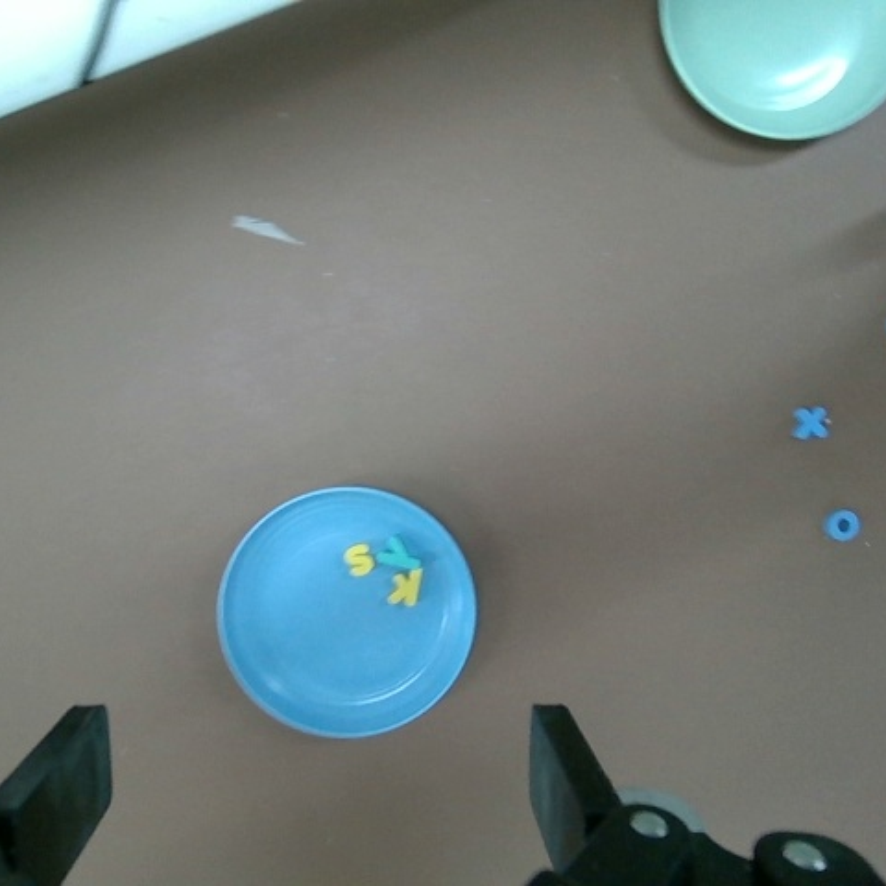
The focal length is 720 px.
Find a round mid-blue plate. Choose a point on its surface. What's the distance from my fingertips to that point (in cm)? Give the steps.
Where the fingertips would meet: at (322, 721), depth ≈ 16.4 cm
Round mid-blue plate: at (344, 641), depth ≈ 56.8 cm
Ahead = object depth - fingertip depth = 56.8 - 16.4 = 40.4 cm
Right of the fingertips ≈ -0.8 cm
Down from the fingertips ≈ 8.9 cm
Straight-line distance = √(ahead² + right² + down²) = √(40.4² + (-0.8)² + 8.9²) = 41.4 cm
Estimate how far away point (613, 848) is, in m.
0.100
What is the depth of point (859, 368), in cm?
57.4
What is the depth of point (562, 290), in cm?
56.6
